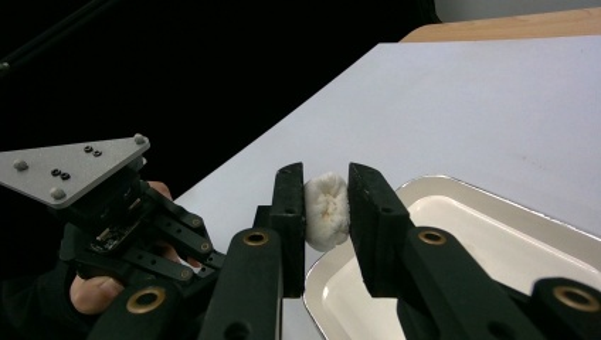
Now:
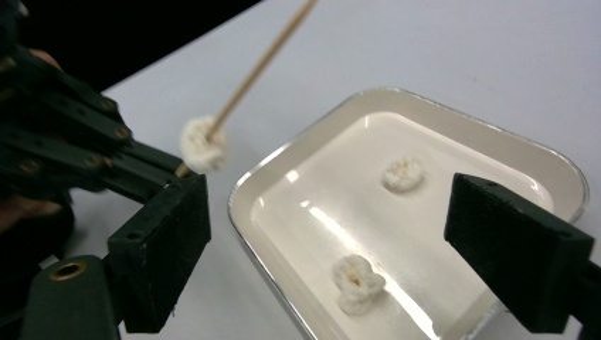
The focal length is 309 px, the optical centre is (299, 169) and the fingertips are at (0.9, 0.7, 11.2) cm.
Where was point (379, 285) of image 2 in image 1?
out of view
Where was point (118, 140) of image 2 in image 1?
[203, 254]
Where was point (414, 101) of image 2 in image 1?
[462, 187]
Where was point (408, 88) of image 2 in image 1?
[456, 175]
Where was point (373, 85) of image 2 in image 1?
[423, 172]
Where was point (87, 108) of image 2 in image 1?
[183, 227]
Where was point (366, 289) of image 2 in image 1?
out of view
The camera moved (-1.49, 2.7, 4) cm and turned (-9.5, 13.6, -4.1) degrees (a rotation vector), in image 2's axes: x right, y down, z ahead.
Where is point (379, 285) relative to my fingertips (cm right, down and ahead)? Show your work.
Same point in image 1: out of view, so can't triangulate
Depth by eye ≈ 14.6 cm
Right of the camera = (x − centre x) × depth ÷ focal length = (379 − 299) × 14.6 ÷ 309 = 3.8 cm
Down from the camera = (y − centre y) × depth ÷ focal length = (285 − 169) × 14.6 ÷ 309 = 5.5 cm
Offset = (right, down, depth) − fingertips = (3.8, 5.5, 14.6) − (0.9, 0.7, 11.2) = (2.9, 4.8, 3.4) cm
Between the fingers? no
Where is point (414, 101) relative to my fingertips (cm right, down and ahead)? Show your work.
Same point in image 1: (462, 187)
Lens distortion: small
With the camera's turn undone = (462, 187) rotated by (9.5, -13.6, 4.1) degrees = (378, 144)
Shift in y = 144 − 101 = 43 px
Pixels from centre = 144 − 169 = -25 px
Depth = (focal length × move down − pixels from centre × move ahead) ÷ shift = (309 × 2.7 − (-25) × 4) ÷ 43 = (834.3 − (-100)) ÷ 43 = 934.3 ÷ 43 = 21.7 cm
Right of the camera = (x − centre x) × depth ÷ focal length = (414 − 299) × 21.7 ÷ 309 = 8.1 cm
Down from the camera = (y − centre y) × depth ÷ focal length = (101 − 169) × 21.7 ÷ 309 = -4.8 cm
Offset = (right, down, depth) − fingertips = (8.1, -4.8, 21.7) − (0.9, 0.7, 11.2) = (7.2, -5.5, 10.5) cm
Between the fingers? no
